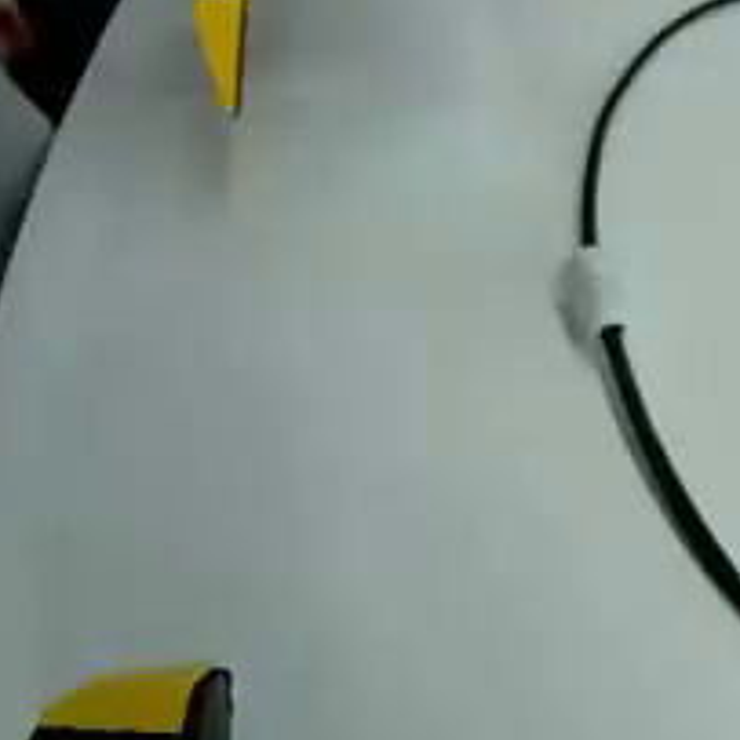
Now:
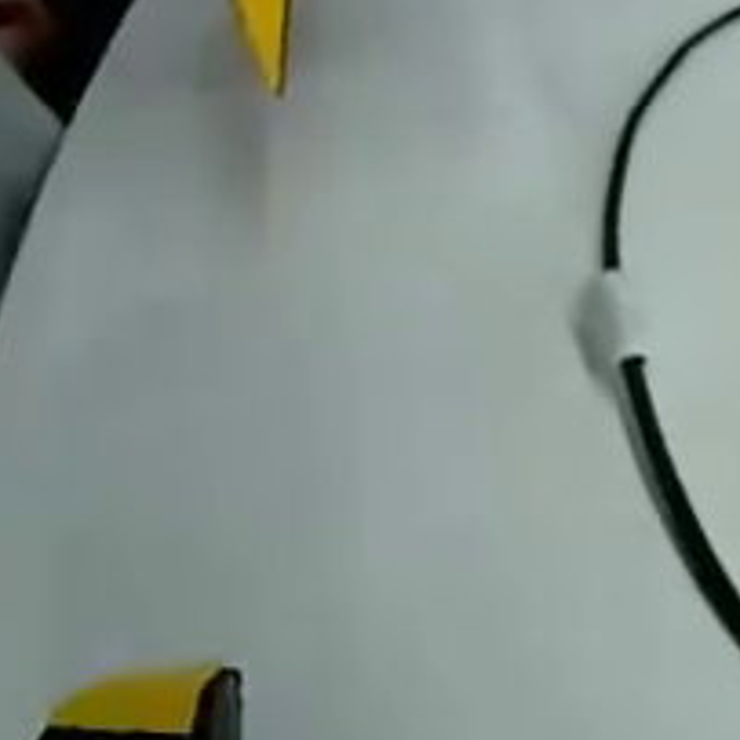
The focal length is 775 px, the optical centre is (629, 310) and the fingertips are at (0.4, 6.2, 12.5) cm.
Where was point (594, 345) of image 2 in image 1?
[576, 318]
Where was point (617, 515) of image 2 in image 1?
[600, 481]
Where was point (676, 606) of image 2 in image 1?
[662, 566]
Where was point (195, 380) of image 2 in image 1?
[177, 360]
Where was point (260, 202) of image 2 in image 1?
[244, 198]
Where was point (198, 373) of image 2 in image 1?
[181, 353]
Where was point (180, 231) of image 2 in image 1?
[166, 229]
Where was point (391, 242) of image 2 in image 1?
[373, 225]
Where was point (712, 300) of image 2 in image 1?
[688, 279]
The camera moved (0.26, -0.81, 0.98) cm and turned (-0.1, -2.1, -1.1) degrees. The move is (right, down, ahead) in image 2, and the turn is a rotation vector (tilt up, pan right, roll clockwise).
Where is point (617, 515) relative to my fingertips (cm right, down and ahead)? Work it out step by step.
Same point in image 1: (600, 481)
Lens distortion: small
Corrected for the turn = (600, 481) rotated by (0.1, 2.1, 1.1) degrees = (625, 479)
Shift in y = 479 − 515 = -36 px
Pixels from centre = 479 − 310 = 169 px
Depth = (focal length × move down − pixels from centre × move ahead) ÷ shift = (775 × (-0.81) − 169 × 0.98) ÷ (-36) = (-627.75 − 165.62) ÷ (-36) = -793.37 ÷ (-36) = 22.0 cm
Right of the camera ≈ -0.3 cm
Down from the camera ≈ 6.0 cm
Offset = (right, down, depth) − fingertips = (-0.3, 6.0, 22.0) − (0.4, 6.2, 12.5) = (-0.7, -0.2, 9.5) cm
Is that point where the fingertips would close? no
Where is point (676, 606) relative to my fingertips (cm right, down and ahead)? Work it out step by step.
Same point in image 1: (662, 566)
Lens distortion: too large to triangulate
Depth by eye ≈ 19.4 cm
Right of the camera ≈ 1.2 cm
Down from the camera ≈ 7.8 cm
Offset = (right, down, depth) − fingertips = (1.2, 7.8, 19.4) − (0.4, 6.2, 12.5) = (0.8, 1.6, 6.9) cm
Is that point where the fingertips would close? no
